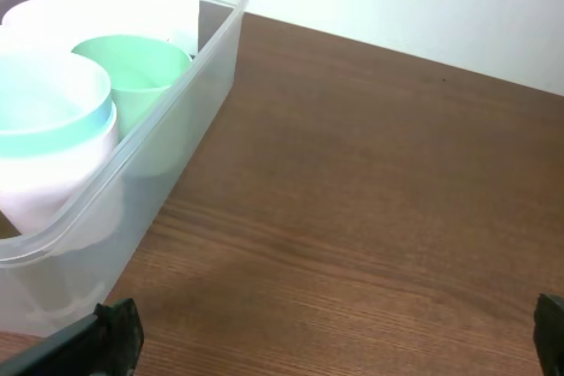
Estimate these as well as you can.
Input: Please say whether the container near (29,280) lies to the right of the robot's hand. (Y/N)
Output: N.
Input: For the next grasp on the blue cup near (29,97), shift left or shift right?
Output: Left.
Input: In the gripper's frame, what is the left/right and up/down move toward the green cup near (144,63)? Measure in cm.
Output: Left 13.7 centimetres, then up 2.9 centimetres.
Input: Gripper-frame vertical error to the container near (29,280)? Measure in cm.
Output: Down 3.4 centimetres.
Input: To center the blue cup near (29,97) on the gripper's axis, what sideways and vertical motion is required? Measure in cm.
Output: Left 17.2 centimetres, then up 2.0 centimetres.
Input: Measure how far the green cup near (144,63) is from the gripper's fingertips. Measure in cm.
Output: 26.1 centimetres.
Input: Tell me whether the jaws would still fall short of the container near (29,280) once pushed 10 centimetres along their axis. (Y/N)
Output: N.
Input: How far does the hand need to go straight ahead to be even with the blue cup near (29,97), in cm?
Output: 14.6 centimetres.
